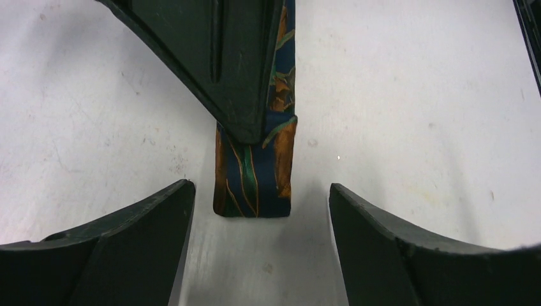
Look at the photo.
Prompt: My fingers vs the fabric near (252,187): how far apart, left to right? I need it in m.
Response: 0.003 meters left

